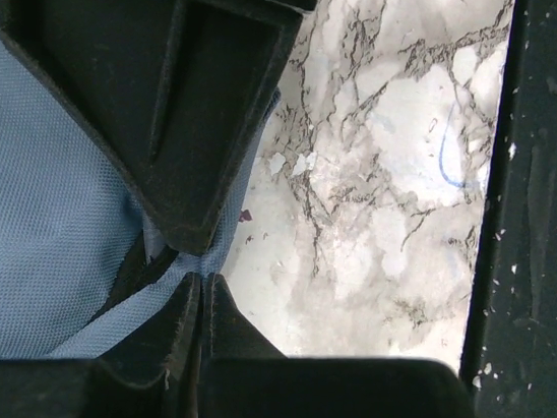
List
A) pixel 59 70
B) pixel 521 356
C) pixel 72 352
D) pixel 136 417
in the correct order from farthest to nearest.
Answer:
pixel 521 356 → pixel 72 352 → pixel 59 70 → pixel 136 417

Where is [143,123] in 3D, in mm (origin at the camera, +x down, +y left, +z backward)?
(-22, 36, -113)

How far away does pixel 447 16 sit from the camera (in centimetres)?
19.8

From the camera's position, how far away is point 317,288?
0.17m

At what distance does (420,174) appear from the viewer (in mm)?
182

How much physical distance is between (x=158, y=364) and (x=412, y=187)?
0.14m

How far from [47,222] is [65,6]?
0.207 feet

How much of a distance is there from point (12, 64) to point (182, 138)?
72 mm

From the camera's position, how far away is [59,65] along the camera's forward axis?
10.5 centimetres

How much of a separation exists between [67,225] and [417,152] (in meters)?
0.13

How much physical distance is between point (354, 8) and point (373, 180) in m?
0.07

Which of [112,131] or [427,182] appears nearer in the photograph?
[112,131]

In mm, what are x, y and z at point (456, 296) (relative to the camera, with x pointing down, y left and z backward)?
(33, -67, -174)

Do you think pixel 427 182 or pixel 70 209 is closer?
pixel 70 209

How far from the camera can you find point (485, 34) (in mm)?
199

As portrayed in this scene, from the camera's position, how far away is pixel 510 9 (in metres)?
0.20

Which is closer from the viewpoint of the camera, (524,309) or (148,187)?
(148,187)

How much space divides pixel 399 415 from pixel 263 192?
14.0cm

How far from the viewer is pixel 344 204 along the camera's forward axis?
174mm

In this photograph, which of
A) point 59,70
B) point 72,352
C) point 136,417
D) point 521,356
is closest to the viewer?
point 136,417

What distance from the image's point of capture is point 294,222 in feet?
0.56

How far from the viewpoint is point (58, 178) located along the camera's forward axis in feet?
0.43

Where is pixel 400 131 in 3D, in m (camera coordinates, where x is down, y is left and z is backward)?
(-0.031, -0.048, -0.184)
